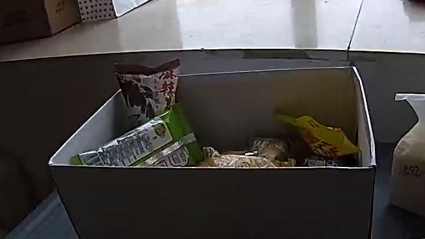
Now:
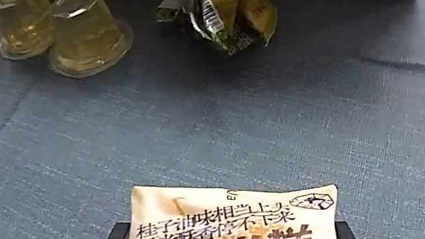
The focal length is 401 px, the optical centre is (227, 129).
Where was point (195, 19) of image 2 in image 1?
out of view
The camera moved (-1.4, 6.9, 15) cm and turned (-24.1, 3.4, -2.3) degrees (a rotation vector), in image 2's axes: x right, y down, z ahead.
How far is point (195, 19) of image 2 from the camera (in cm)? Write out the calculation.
Match in image 1: out of view, so can't triangulate
Depth: about 16.7 cm
